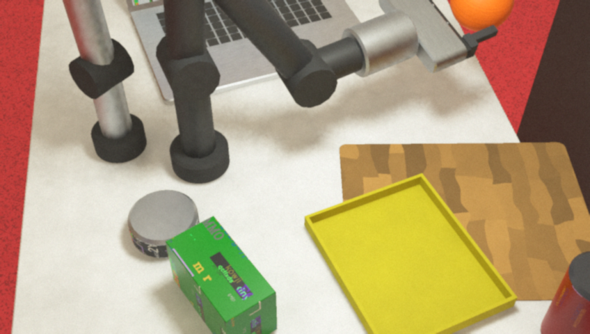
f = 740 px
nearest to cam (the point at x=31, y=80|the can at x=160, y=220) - the can at x=160, y=220
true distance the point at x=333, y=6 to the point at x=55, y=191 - 54 cm
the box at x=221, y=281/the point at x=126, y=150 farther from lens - the point at x=126, y=150
